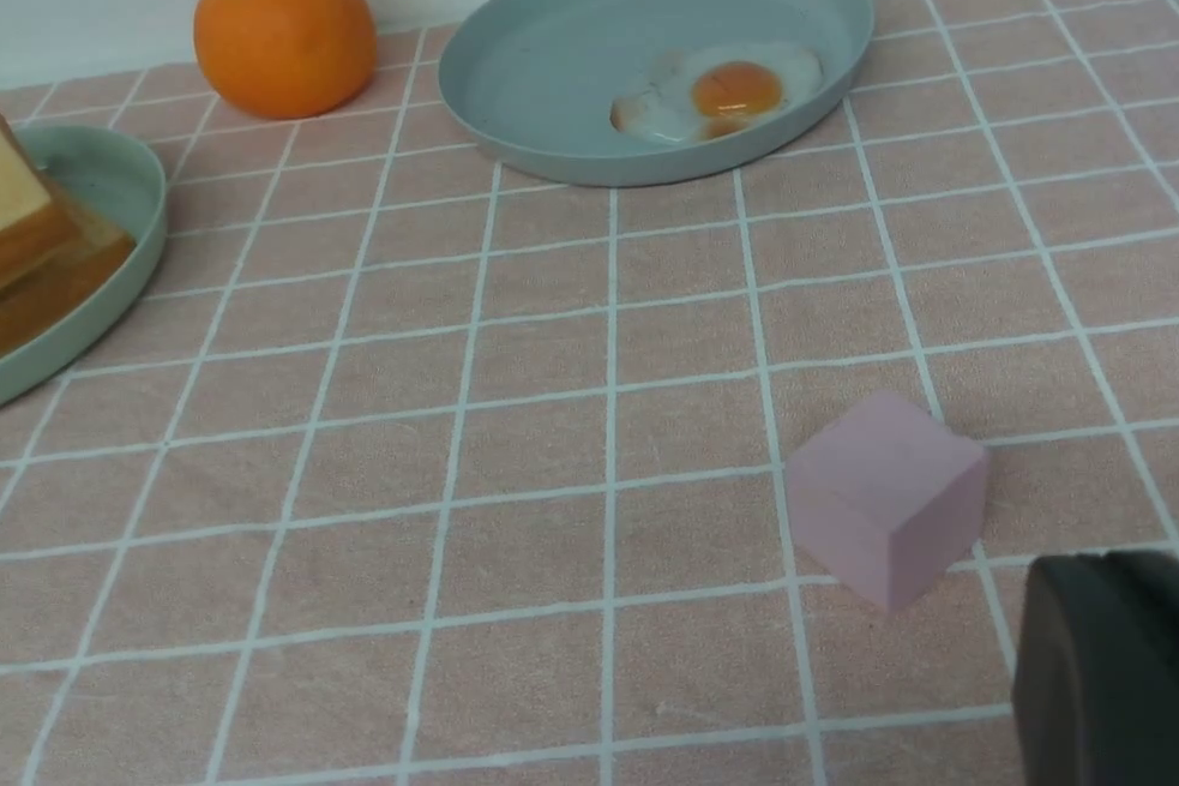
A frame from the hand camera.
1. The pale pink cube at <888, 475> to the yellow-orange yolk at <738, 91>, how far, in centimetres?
Roughly 23.2 cm
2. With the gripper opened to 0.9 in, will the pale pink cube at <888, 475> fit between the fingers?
No
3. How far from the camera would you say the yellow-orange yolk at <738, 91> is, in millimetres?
Roughly 440 mm
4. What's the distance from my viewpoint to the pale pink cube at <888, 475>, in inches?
Roughly 10.0 in
